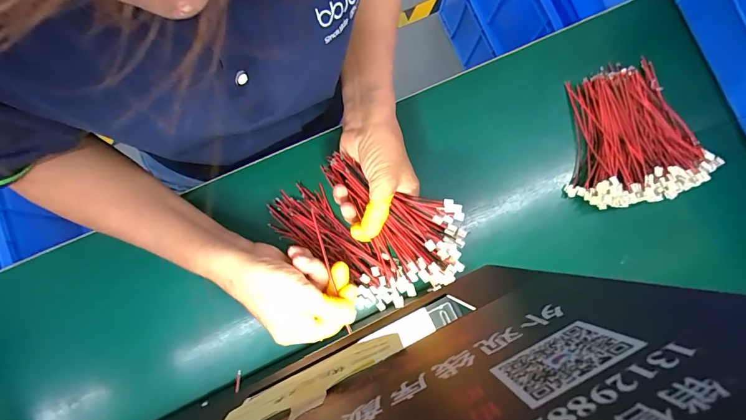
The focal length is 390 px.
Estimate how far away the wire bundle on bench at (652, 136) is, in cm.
40.3
